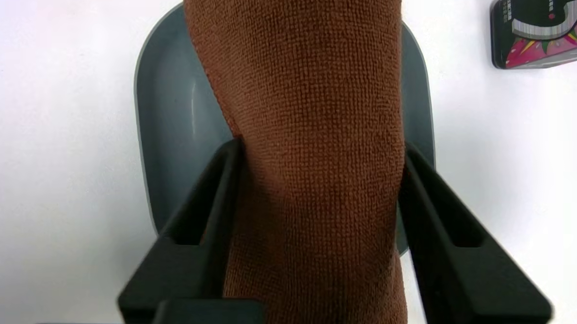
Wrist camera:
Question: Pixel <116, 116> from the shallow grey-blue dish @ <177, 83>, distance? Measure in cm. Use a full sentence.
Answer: The actual distance between pixel <116, 116> and the shallow grey-blue dish @ <177, 83> is close to 3.4 centimetres.

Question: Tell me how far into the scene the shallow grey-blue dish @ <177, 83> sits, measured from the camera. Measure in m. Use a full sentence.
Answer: The range from the camera to the shallow grey-blue dish @ <177, 83> is 0.147 metres.

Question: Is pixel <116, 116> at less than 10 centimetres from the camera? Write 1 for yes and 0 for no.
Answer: 0

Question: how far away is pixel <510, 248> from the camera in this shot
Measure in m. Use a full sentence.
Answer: The camera is separated from pixel <510, 248> by 0.211 metres.

